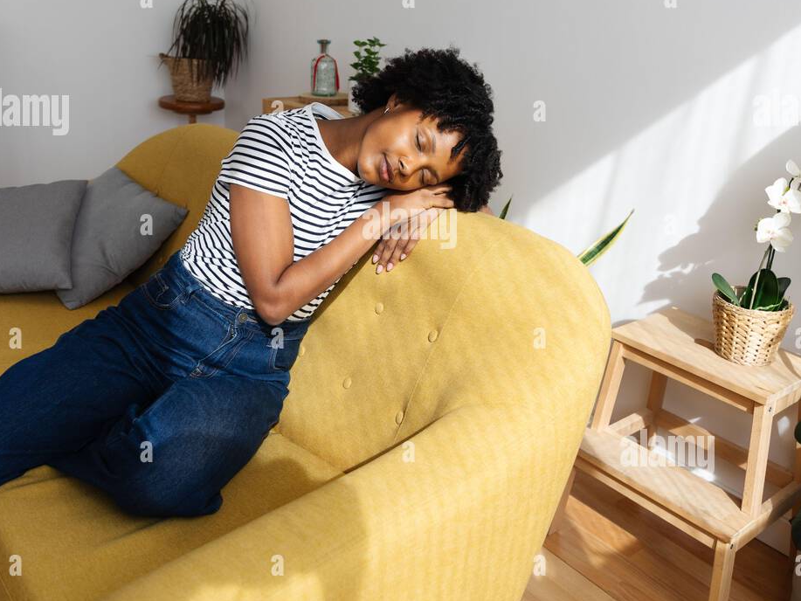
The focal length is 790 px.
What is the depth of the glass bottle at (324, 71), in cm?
298.0
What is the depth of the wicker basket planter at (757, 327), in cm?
173.1
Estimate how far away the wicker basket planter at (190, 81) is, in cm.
379.3
